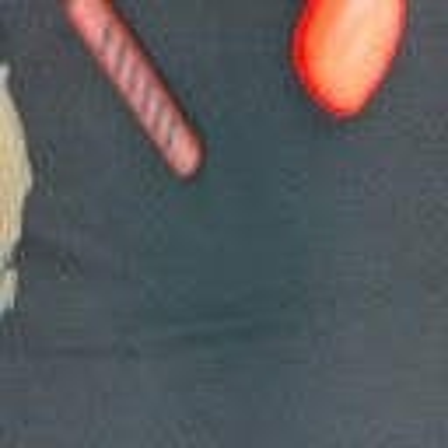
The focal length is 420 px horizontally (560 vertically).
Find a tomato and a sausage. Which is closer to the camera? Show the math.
Tomato: at (351, 50), depth ≈ 22.4 cm
Sausage: at (134, 85), depth ≈ 25.3 cm
Compare the depths: 22.4 < 25.3
Closer: tomato
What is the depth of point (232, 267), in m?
0.301
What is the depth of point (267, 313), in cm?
31.3
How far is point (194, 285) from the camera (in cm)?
30.4
